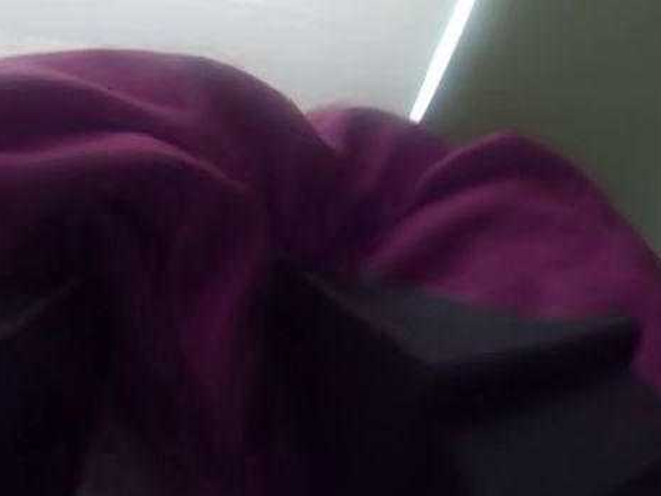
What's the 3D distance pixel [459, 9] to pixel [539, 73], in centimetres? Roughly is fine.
13 centimeters

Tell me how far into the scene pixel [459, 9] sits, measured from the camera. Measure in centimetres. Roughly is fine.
52 centimeters

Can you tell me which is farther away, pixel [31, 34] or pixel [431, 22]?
pixel [431, 22]

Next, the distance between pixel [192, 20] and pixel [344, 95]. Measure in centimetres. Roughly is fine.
20 centimeters

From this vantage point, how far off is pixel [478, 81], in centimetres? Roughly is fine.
54 centimeters

